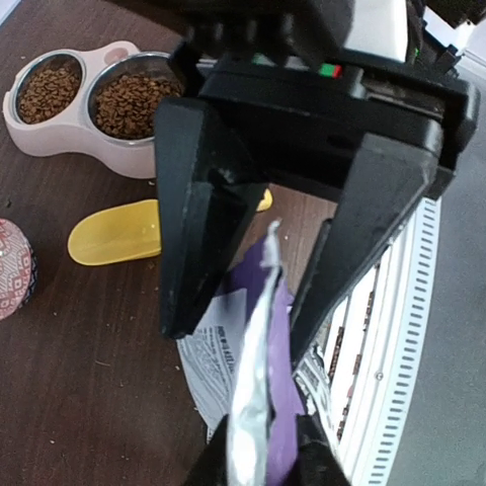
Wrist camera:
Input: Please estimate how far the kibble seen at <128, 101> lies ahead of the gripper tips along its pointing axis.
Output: That'd be 316 mm.
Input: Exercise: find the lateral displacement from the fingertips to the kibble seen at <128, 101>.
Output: 159 mm to the left to line up with the kibble seen at <128, 101>.
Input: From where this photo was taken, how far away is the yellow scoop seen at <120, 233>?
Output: 334 mm.
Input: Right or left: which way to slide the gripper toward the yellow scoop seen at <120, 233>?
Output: Pretty sure it's left.
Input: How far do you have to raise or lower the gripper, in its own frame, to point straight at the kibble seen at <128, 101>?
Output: About 103 mm up.
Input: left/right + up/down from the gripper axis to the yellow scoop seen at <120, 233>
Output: The sideways and vertical offset from the gripper's axis to the yellow scoop seen at <120, 233> is 153 mm to the left and 32 mm down.
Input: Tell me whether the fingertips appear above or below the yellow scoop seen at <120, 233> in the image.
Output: In the image, the fingertips are below the yellow scoop seen at <120, 233>.
